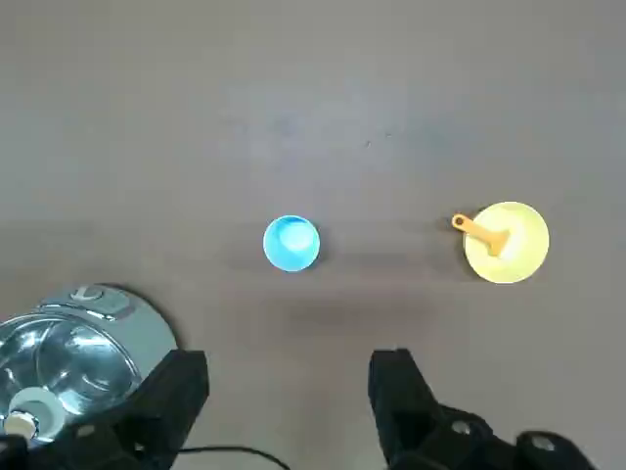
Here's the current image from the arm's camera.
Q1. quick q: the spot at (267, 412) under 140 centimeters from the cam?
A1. Yes

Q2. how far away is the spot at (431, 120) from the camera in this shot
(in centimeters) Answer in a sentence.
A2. The estimated depth of the spot at (431, 120) from the camera is 55.9 centimeters.

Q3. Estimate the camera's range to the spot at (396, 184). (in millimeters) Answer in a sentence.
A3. The camera sees the spot at (396, 184) at a depth of 576 millimeters.

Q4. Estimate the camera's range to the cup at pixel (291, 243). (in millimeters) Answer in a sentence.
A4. Seen from the camera, the cup at pixel (291, 243) lies at a depth of 588 millimeters.

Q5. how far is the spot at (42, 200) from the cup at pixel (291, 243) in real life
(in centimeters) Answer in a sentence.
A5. Going straight from the cup at pixel (291, 243) to the spot at (42, 200) covers 40.8 centimeters.

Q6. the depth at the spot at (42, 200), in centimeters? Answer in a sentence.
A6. The camera is separated from the spot at (42, 200) by 60.2 centimeters.

